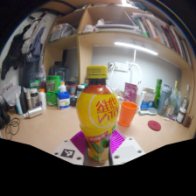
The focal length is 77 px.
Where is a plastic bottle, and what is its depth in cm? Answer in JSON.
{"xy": [99, 118], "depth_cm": 7.7}
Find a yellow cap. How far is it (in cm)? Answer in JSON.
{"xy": [96, 72], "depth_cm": 7.9}
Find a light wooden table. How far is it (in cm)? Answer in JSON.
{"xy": [48, 131], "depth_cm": 21.0}
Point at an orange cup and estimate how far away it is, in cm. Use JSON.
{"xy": [128, 113], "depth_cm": 27.9}
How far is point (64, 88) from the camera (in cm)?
45.8
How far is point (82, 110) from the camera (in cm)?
7.9
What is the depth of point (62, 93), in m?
0.375
